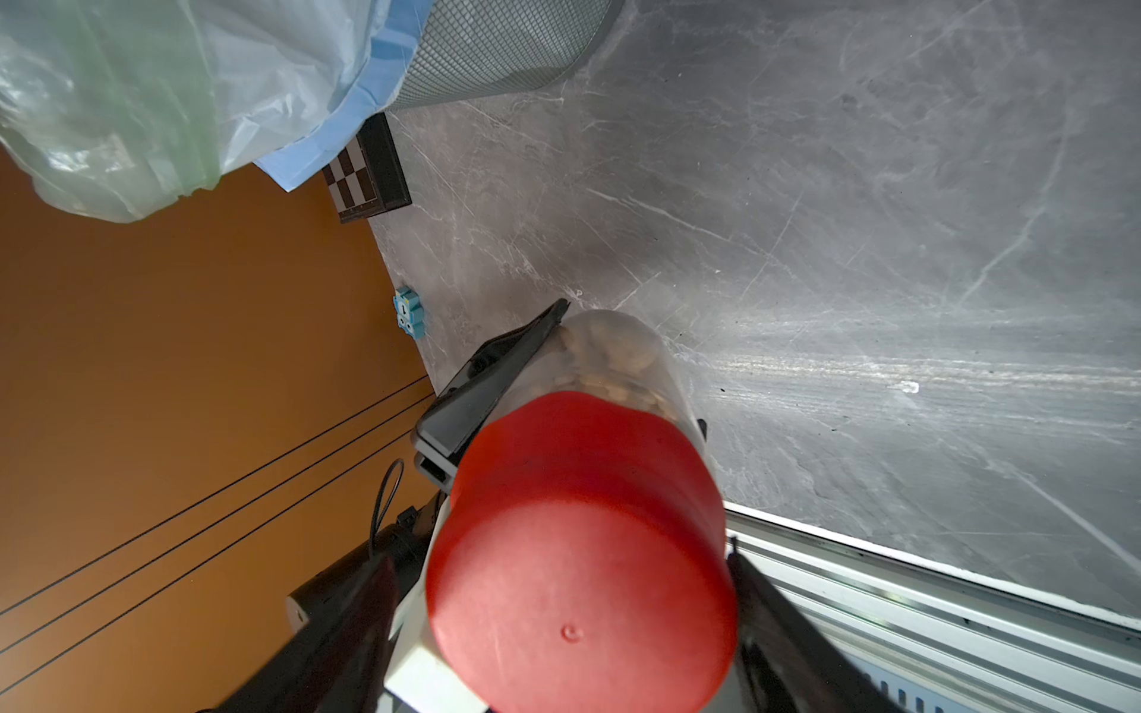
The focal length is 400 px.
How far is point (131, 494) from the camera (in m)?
0.492
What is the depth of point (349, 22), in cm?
14.8
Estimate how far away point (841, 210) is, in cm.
22.9
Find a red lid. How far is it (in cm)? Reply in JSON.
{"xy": [584, 600], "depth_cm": 7.4}
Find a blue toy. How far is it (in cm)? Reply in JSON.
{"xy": [410, 313], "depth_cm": 61.7}
